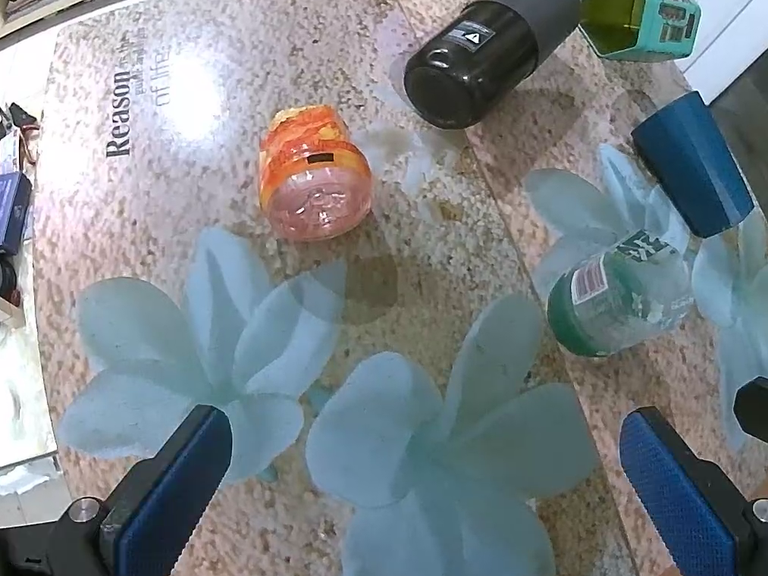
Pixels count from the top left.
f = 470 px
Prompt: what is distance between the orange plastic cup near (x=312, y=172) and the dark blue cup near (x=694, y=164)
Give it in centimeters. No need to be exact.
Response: 30cm.

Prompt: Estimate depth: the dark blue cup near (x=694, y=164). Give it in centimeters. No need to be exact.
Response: 33cm.

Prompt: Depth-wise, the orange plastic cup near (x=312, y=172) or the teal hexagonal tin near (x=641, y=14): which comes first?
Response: The orange plastic cup.

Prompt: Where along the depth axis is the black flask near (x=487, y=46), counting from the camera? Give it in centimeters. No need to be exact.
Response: 29cm.

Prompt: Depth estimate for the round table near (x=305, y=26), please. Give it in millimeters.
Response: 341mm.

